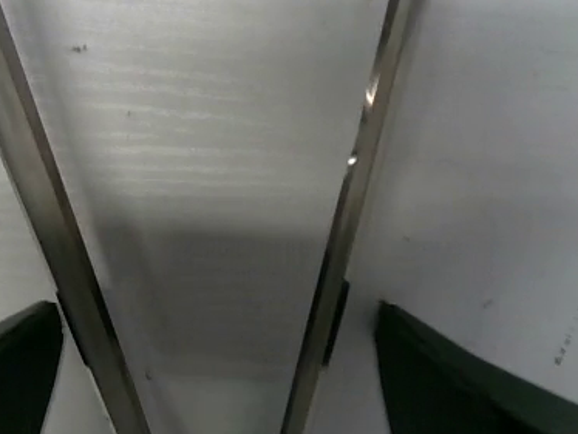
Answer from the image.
The distance of the surface at (549, 427) from the surface at (172, 349) is about 99 millimetres.
The surface at (353, 189) lies at roughly 140 millimetres from the camera.
The photo places the surface at (244, 85) at a depth of 132 millimetres.
Looking through the camera, the surface at (549, 427) is about 78 millimetres away.
The depth of the surface at (376, 184) is 140 millimetres.
